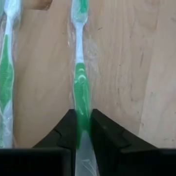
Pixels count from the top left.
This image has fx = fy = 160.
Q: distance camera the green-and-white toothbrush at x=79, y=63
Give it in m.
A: ~0.10 m.
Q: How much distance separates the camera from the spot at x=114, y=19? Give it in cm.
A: ~11 cm.
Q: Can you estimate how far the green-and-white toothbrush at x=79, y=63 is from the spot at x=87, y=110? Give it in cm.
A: ~3 cm.
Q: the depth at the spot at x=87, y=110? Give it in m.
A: ~0.09 m.
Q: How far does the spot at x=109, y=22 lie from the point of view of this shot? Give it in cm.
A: ~11 cm.
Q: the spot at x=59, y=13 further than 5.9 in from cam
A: No.
